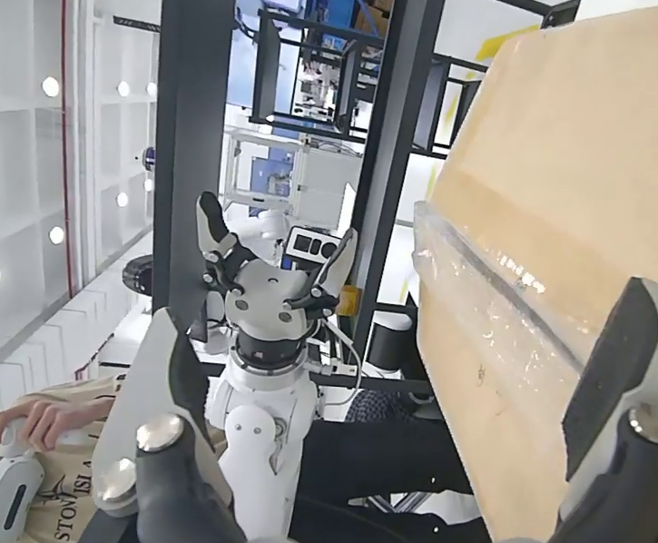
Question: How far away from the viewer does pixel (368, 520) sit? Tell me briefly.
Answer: In camera coordinates, pixel (368, 520) has a depth of 781 mm.

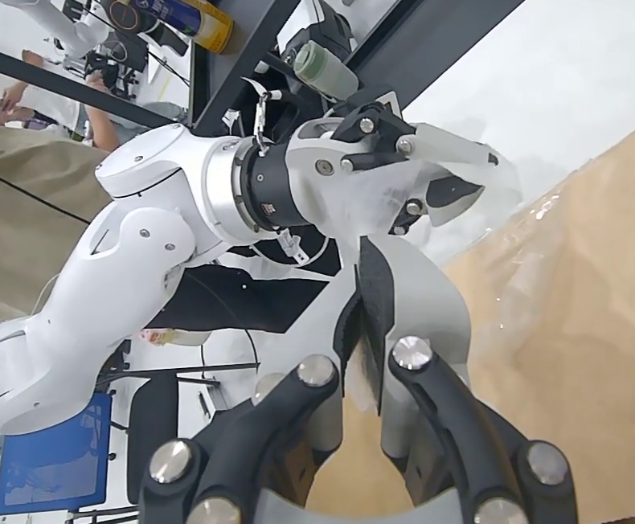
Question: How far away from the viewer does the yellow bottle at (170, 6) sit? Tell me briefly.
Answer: In camera coordinates, the yellow bottle at (170, 6) has a depth of 581 mm.

